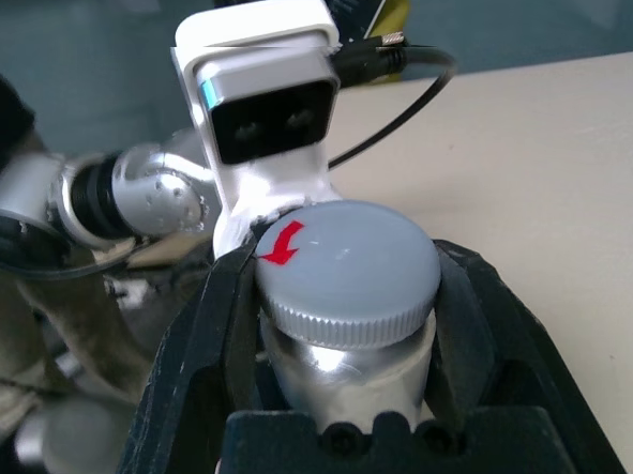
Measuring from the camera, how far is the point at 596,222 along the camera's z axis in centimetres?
34.7

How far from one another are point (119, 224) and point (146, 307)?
113.3cm

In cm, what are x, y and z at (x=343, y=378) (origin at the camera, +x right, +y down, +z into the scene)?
(0.7, 3.6, 10.9)

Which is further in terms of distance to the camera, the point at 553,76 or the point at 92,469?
the point at 553,76

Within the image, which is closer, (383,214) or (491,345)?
(491,345)

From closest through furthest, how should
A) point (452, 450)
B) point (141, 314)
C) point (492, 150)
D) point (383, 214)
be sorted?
point (452, 450), point (383, 214), point (492, 150), point (141, 314)

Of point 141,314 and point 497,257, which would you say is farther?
point 141,314

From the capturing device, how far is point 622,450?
0.703 feet

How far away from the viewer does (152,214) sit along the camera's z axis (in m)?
0.25

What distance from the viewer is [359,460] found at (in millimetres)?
59

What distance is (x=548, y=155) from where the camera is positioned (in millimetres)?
436

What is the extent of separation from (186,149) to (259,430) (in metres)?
0.20

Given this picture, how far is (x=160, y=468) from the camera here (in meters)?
0.06

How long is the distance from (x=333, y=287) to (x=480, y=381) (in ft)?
0.13

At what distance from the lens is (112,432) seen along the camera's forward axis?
1.500 ft

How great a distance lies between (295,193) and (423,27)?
1141 millimetres

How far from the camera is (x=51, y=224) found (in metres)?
0.29

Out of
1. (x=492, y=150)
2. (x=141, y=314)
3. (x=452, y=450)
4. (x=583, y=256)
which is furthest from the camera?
(x=141, y=314)

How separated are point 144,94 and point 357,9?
94.2 centimetres

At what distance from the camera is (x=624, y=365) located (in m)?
0.25

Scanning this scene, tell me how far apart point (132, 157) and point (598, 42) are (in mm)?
1330

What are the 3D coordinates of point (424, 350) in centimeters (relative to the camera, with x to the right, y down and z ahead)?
(3.0, 3.1, 11.6)

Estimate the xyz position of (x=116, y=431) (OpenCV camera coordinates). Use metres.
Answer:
(-0.222, 0.216, 0.463)
